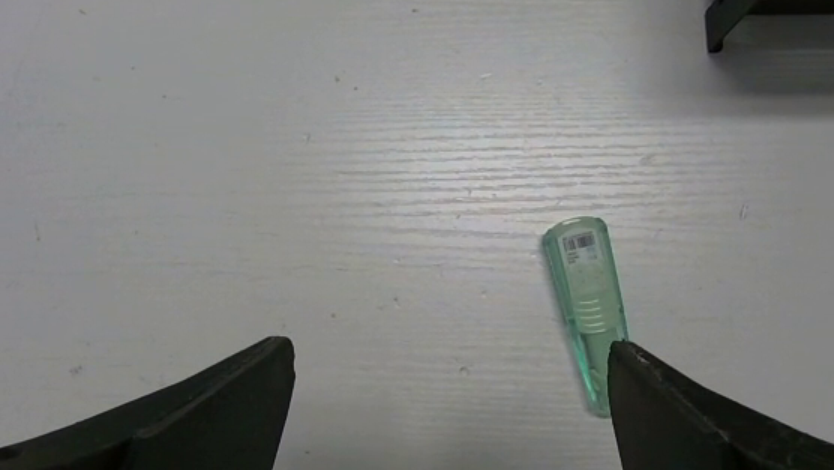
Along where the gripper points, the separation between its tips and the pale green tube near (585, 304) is 69 mm.
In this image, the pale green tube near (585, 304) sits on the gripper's right.
